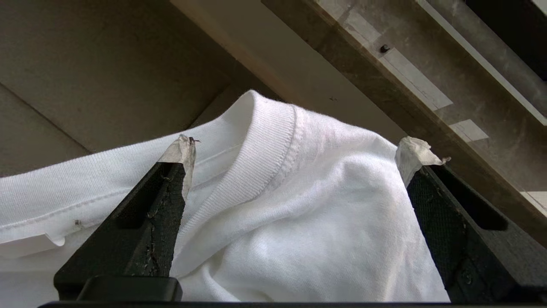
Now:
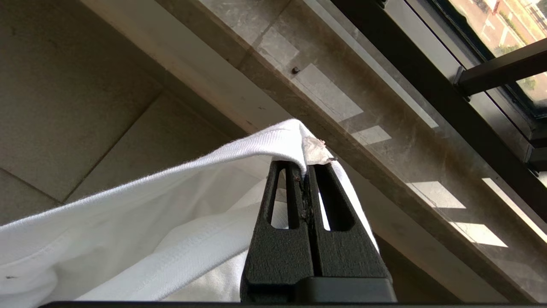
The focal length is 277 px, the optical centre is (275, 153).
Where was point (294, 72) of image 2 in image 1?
[383, 50]
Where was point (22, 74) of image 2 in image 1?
[109, 65]
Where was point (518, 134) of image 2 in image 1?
out of view
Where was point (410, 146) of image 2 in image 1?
[518, 141]
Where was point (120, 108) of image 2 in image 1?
[190, 99]
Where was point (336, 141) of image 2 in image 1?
[424, 131]
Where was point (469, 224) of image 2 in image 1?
out of view
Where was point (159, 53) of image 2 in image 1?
[231, 42]
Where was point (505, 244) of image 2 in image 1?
out of view
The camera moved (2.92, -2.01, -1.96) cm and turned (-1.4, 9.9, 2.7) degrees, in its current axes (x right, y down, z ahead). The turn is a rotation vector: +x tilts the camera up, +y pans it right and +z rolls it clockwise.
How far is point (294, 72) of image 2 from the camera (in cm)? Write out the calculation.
Match in image 1: (383, 50)
Lens distortion: small
Corrected for the turn = (383, 50) rotated by (1.4, -9.9, -2.7) degrees = (327, 44)
Parallax in x = 327 - 294 = 33 px
Pixels from centre = 327 - 275 = 52 px
Depth = (focal length * move right - pixels from centre * move ahead) / parallax = (277 * 2.92 - 52 * (-1.96)) / 33 = (808.84 - (-101.92)) / 33 = 910.76 / 33 = 27.6 cm
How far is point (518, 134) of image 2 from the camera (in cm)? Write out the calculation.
Match in image 1: out of view, so can't triangulate
Depth by eye ≈ 31.0 cm
